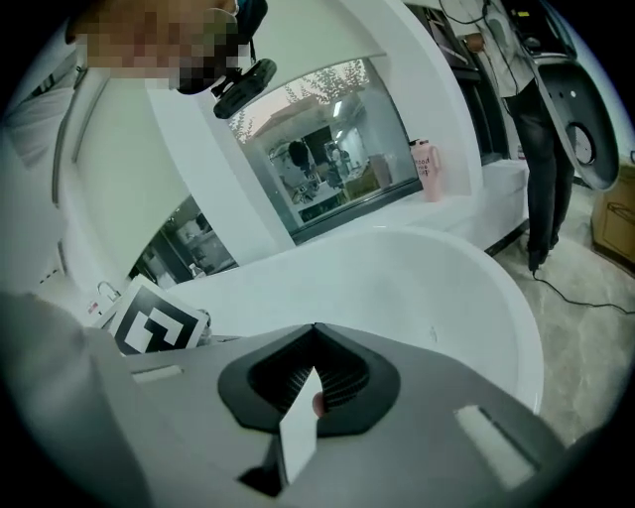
(1) Can you tell how far the surface at [371, 250] is from the camera, in centimeters? Return JSON.
Solution: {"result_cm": 39.3}
(2) Distance to the surface at [286, 152] exceeds distance to the surface at [411, 335] by how much, in centimeters? Return JSON.
Solution: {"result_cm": 43.7}
(3) How far is the surface at [210, 141] from where the picture was taken, in centimeters? Return JSON.
Solution: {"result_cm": 38.2}
